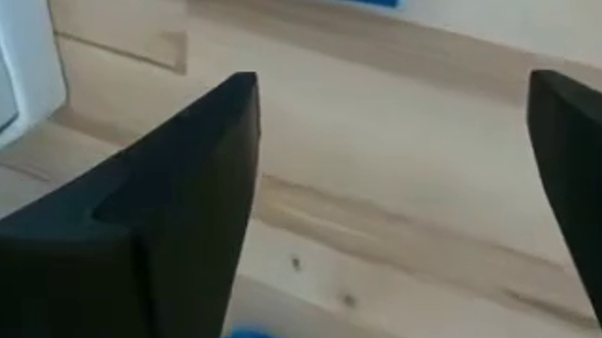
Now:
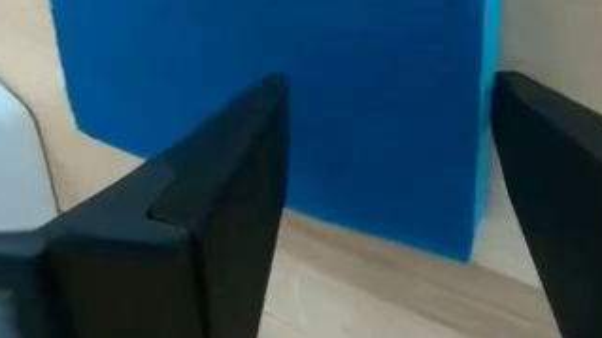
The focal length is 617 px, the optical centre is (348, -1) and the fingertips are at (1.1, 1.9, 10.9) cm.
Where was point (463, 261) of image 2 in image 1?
[392, 6]
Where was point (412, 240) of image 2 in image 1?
out of view
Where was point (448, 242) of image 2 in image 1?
out of view
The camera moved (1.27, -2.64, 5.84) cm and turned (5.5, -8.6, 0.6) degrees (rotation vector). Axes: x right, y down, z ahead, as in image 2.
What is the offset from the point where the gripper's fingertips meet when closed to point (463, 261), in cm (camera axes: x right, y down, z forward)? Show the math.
Same point in image 1: (392, 6)
Lens distortion: small
Without the rotation = (392, 6) rotated by (-5.5, 8.6, -0.6) degrees = (488, 65)
Shift in y = 65 − 261 = -196 px
Pixels from centre = 65 − (-1) = 66 px
Depth = (focal length × move down − pixels from centre × move ahead) / shift = (617 × (-2.64) − 66 × 5.84) / (-196) = (-1628.88 − 385.44) / (-196) = -2014.32 / (-196) = 10.3 cm
Right of the camera = (x − centre x) × depth / focal length = (463 − 348) × 10.3 / 617 = 1.9 cm
Down from the camera = (y − centre y) × depth / focal length = (261 − (-1)) × 10.3 / 617 = 4.4 cm
Offset = (right, down, depth) − fingertips = (1.9, 4.4, 10.3) − (1.1, 1.9, 10.9) = (0.8, 2.5, -0.6) cm
Between the fingers? no
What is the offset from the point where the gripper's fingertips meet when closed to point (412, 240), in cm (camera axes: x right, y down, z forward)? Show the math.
Same point in image 1: out of view, so can't triangulate
Depth ≈ 11.2 cm
Right of the camera = (x − centre x) × depth / focal length = (412 − 348) × 11.2 / 617 = 1.2 cm
Down from the camera = (y − centre y) × depth / focal length = (240 − (-1)) × 11.2 / 617 = 4.4 cm
Offset = (right, down, depth) − fingertips = (1.2, 4.4, 11.2) − (1.1, 1.9, 10.9) = (0.1, 2.5, 0.3) cm
Between the fingers? no
